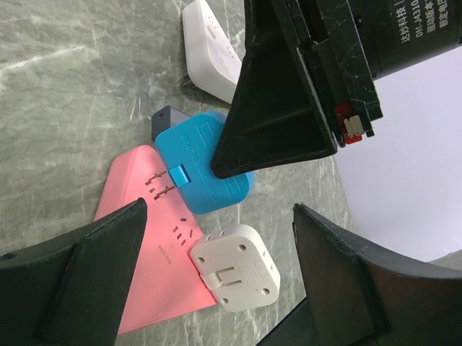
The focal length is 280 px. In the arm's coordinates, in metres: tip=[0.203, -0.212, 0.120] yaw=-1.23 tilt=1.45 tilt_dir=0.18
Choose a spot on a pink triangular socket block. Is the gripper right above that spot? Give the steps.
Pink triangular socket block: pixel (167, 288)
Where the gripper would land: (106, 240)
Gap right in the picture ≈ 0.028 m
Gap up in the picture ≈ -0.033 m
Picture right, in the arm's axes = (cos(yaw), sin(yaw)) = (cos(-1.23), sin(-1.23)) = (0.334, -0.942)
Picture up, in the arm's axes = (-sin(yaw), cos(yaw)) = (0.942, 0.334)
Move = gap right × picture right + gap up × picture up = 0.028 × (0.334, -0.942) + (-0.033) × (0.942, 0.334) = (-0.022, -0.037) m
Target = tip + move = (0.203, -0.212) + (-0.022, -0.037) = (0.181, -0.249) m
Length of the move = √((-0.022)² + (-0.037)²) = 0.043 m
Lined up (within 0.02 m)? 0.043 ≥ 0.02, so no
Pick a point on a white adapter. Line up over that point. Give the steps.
White adapter: pixel (232, 259)
Where the gripper would land: (106, 240)
Gap right in the picture ≈ 0.062 m
Gap up in the picture ≈ -0.011 m
Picture right, in the arm's axes = (cos(yaw), sin(yaw)) = (cos(-1.23), sin(-1.23)) = (0.334, -0.942)
Picture up, in the arm's axes = (-sin(yaw), cos(yaw)) = (0.942, 0.334)
Move = gap right × picture right + gap up × picture up = 0.062 × (0.334, -0.942) + (-0.011) × (0.942, 0.334) = (0.010, -0.062) m
Target = tip + move = (0.203, -0.212) + (0.010, -0.062) = (0.213, -0.274) m
Length of the move = √(0.010² + (-0.062)²) = 0.063 m
Lined up before the move (within 0.02 m)? 0.063 ≥ 0.02, so no
